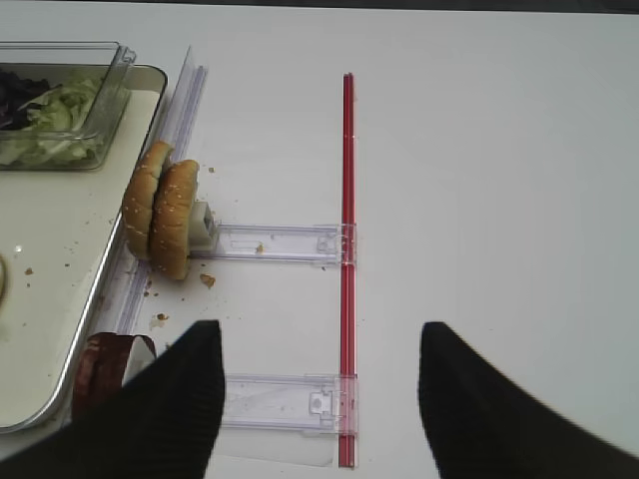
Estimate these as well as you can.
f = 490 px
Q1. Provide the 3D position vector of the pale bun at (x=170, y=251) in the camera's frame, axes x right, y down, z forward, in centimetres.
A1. (-10.6, 1.9, 33.9)

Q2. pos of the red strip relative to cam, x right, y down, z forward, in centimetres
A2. (1.7, 9.8, 34.6)

